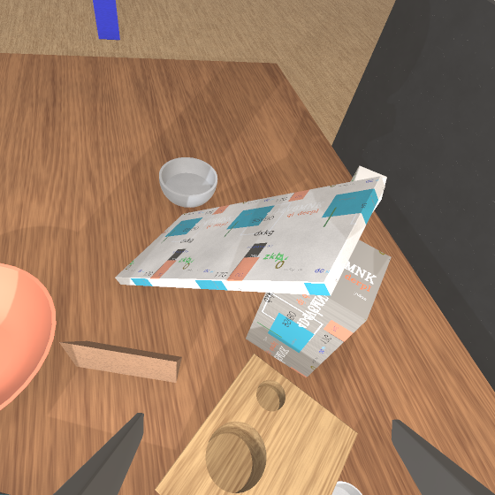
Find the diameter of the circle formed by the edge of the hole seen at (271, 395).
2 cm
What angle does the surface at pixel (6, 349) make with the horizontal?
0°
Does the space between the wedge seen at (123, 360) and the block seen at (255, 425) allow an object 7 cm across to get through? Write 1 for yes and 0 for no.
0
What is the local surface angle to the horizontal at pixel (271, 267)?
43°
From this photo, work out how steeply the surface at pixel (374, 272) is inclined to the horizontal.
0°
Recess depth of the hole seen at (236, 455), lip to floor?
5 cm
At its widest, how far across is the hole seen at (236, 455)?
4 cm
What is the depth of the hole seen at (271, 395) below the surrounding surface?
2 cm
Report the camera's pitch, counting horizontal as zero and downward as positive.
52°
